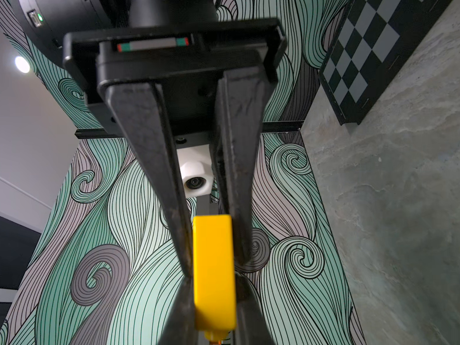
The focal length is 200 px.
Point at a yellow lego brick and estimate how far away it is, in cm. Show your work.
Position in the image: (213, 255)
Edge pixels: (193, 279), (234, 277)
Span in the image = √((234 - 193)² + (279 - 277)²) = 41 px
Actual span ≈ 1.6 cm
Depth = focal length · actual span / span in the image = 200 · 1.6 / 41 = 7.8 cm
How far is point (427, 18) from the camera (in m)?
0.288
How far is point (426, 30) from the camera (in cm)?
29.8
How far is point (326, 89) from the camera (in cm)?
51.4
